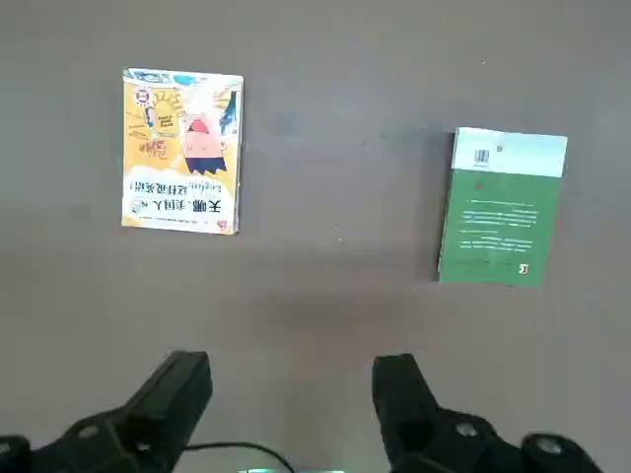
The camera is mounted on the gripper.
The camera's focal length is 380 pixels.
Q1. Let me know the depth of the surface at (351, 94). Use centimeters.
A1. 58.9 centimeters

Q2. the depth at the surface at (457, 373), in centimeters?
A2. 66.3 centimeters

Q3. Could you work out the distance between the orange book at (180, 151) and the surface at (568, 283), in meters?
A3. 0.666 meters

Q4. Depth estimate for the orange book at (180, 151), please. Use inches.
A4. 22.8 inches

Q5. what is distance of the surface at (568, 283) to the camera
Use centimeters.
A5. 63.7 centimeters

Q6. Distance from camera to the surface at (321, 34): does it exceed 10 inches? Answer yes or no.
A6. yes

